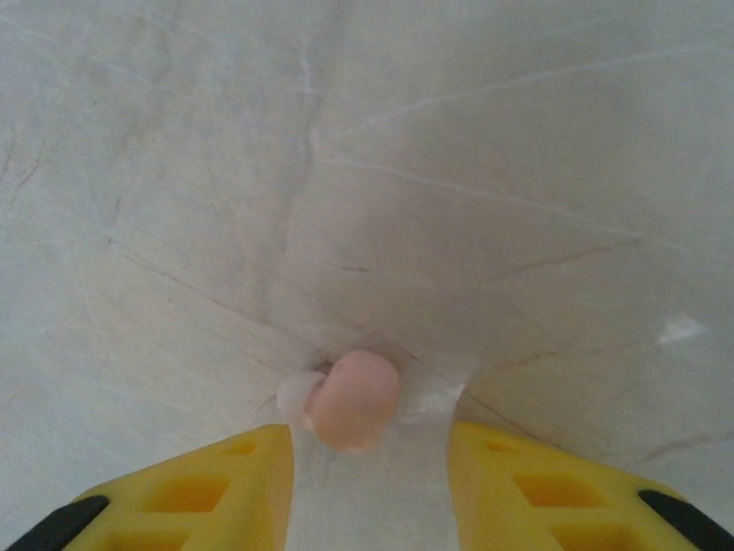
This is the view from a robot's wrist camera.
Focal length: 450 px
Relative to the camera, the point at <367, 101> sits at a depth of 7.5 cm.
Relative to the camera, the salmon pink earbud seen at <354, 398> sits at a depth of 8.8 cm.
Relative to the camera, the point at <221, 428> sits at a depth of 11.6 cm.
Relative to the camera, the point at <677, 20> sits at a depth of 5.9 cm.
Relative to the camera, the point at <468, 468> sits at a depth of 7.6 cm.
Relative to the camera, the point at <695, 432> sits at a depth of 7.8 cm.
